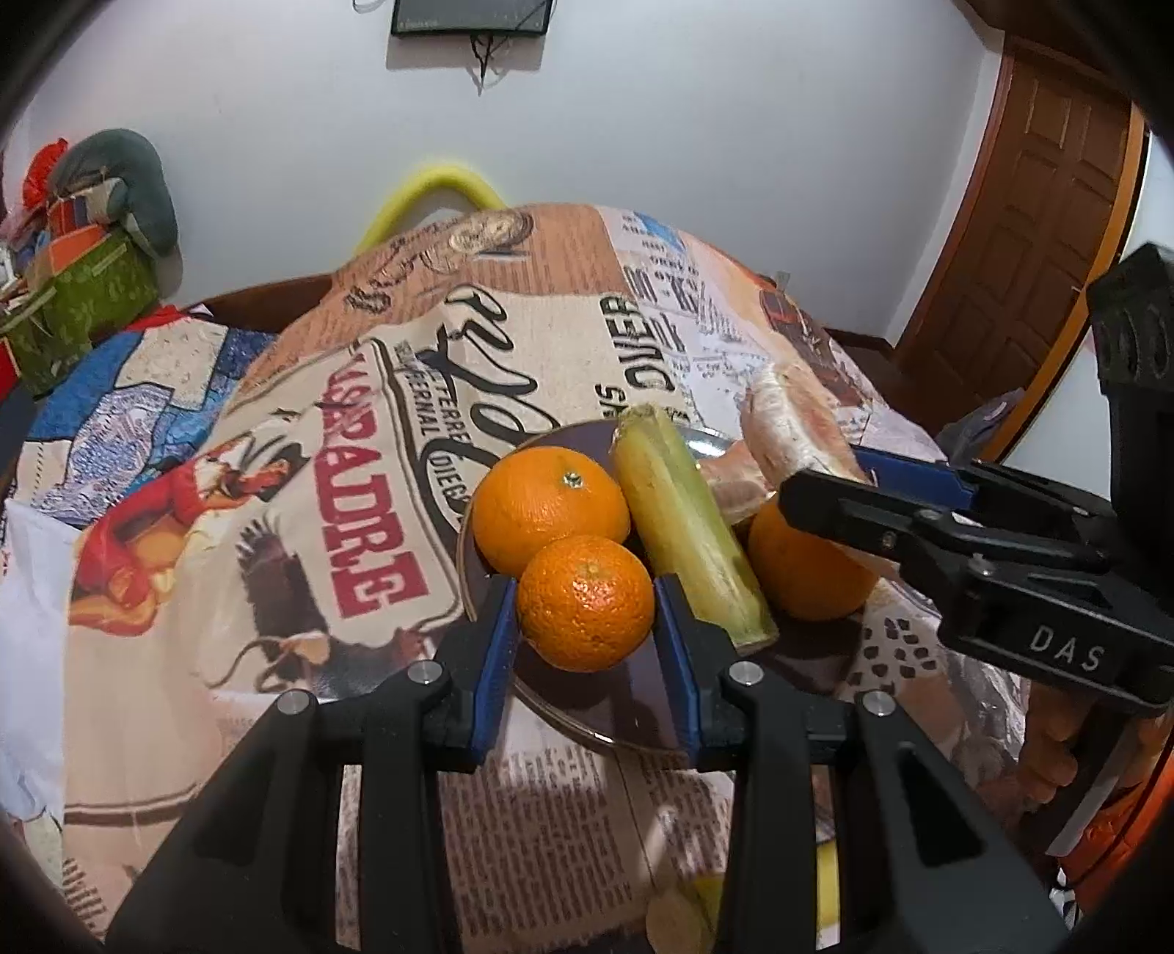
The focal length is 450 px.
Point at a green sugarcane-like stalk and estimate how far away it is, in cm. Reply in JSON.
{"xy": [690, 528], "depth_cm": 16.7}
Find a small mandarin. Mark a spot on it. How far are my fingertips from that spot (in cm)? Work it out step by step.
Where the fingertips would meet: at (588, 591), depth ≈ 13.1 cm
Small mandarin: at (587, 602), depth ≈ 10.4 cm
Ahead = object depth - fingertip depth = 10.4 - 13.1 = -2.7 cm
Right of the fingertips ≈ 0.0 cm
Down from the fingertips ≈ -0.4 cm
Straight-line distance = √(ahead² + right² + down²) = √((-2.7)² + 0.0² + (-0.4)²) = 2.7 cm
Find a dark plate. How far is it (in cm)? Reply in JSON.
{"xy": [632, 705], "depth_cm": 14.9}
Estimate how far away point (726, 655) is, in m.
0.084
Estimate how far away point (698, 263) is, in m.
0.505
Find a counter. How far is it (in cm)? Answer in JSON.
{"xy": [221, 528], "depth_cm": 16.2}
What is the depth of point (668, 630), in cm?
9.6
